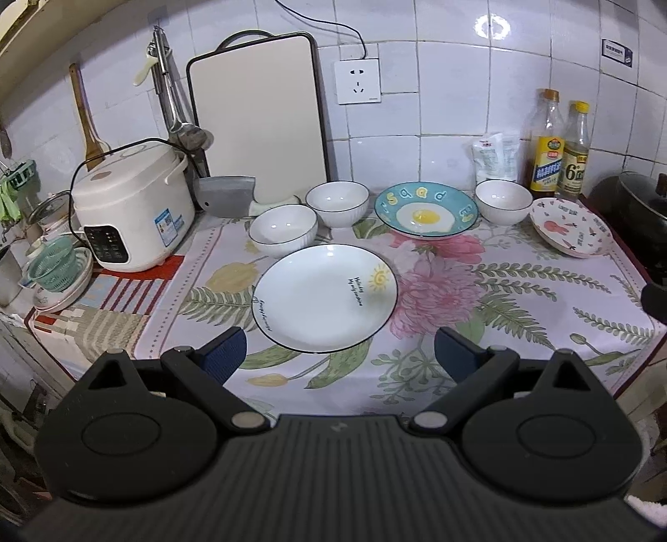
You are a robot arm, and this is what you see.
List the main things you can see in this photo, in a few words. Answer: Bowls, plates, rice cooker, cutting board, utensils, bottles, wall socket, gripper
From the camera, how far is the cleaver at (225,195)? Measure in centimetres. Answer: 65.5 centimetres.
From the camera, how far is the surface at (281,227)? Measure in centimetres. Answer: Roughly 56.2 centimetres from the viewpoint.
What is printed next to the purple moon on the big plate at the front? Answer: It's a yellow sun, not a purple moon; there's dark lettering beside it.
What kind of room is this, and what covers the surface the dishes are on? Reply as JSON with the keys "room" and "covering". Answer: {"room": "kitchen", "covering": "floral tablecloth"}
